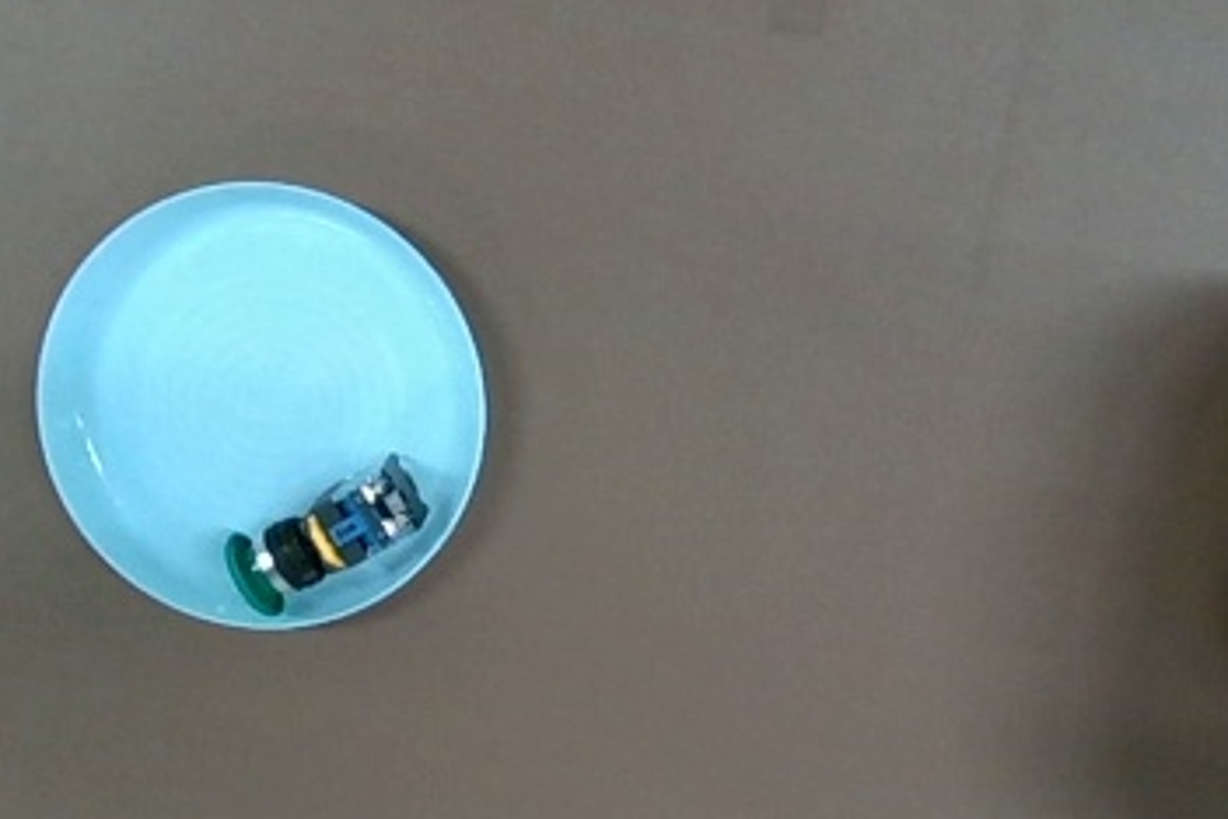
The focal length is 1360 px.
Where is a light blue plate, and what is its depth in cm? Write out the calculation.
Location: (250, 341)
Edge pixels: (40, 406), (484, 406)
Size in the image = 484 − 40 = 444 px
Actual size ≈ 18.6 cm
Distance from the camera = focal length × actual size / size in the image = 1360 × 18.6 / 444 = 57.0 cm
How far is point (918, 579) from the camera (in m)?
0.577
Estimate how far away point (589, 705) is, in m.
0.589
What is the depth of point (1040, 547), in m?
0.574
